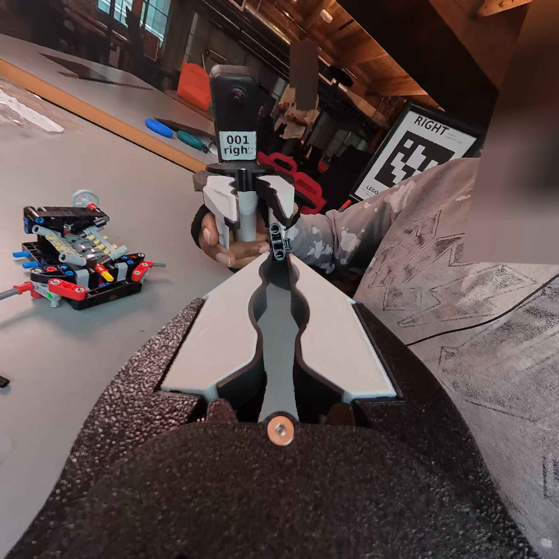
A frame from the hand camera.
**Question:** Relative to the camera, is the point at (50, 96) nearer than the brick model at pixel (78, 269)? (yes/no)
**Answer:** no

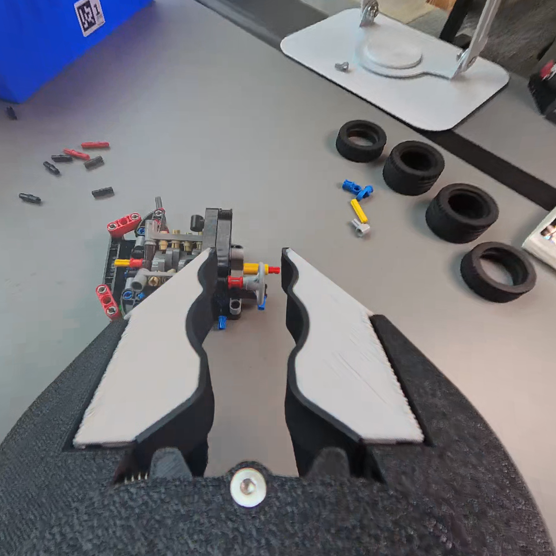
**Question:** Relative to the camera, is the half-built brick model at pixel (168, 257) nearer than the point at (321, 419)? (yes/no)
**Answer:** no

